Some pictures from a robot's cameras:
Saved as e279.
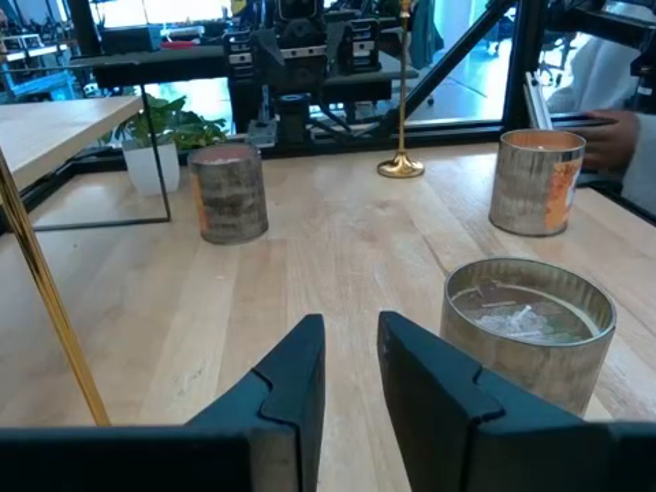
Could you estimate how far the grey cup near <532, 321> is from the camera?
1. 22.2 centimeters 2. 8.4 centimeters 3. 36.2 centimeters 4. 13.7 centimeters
1. 22.2 centimeters
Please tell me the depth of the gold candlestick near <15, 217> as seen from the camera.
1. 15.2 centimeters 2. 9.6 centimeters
1. 15.2 centimeters
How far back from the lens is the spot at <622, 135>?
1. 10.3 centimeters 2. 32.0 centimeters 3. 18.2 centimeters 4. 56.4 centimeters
4. 56.4 centimeters
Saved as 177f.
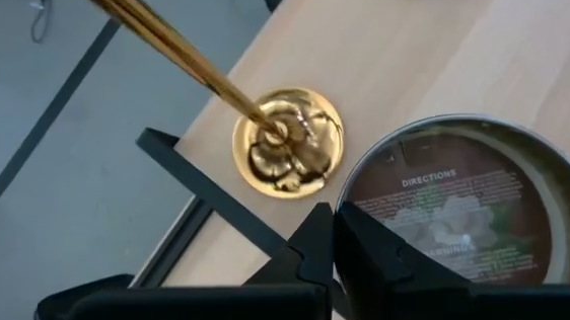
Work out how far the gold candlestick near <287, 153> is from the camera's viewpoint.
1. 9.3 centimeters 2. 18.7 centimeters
2. 18.7 centimeters
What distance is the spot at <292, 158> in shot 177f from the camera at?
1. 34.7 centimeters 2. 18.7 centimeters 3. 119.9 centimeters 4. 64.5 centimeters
2. 18.7 centimeters
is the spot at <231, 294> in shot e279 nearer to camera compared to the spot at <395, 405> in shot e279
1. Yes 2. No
2. No
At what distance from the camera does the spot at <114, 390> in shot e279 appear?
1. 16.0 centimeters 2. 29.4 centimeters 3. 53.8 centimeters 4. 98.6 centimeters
2. 29.4 centimeters
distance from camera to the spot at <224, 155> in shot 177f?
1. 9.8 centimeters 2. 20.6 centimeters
2. 20.6 centimeters
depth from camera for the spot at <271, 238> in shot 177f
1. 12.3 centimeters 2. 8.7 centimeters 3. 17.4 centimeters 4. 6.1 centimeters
3. 17.4 centimeters
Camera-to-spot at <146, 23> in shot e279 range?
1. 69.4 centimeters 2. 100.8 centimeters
2. 100.8 centimeters
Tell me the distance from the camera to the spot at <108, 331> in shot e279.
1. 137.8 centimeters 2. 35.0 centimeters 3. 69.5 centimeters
2. 35.0 centimeters
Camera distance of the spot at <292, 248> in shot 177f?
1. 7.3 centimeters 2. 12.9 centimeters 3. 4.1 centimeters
1. 7.3 centimeters
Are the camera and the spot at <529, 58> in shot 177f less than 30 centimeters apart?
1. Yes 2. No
1. Yes
